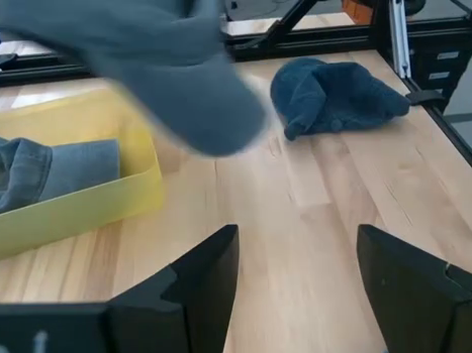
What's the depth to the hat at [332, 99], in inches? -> 19.7 in or so.
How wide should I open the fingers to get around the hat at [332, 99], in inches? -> 4.0 in or so.
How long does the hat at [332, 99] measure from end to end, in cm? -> Around 17.6 cm long.
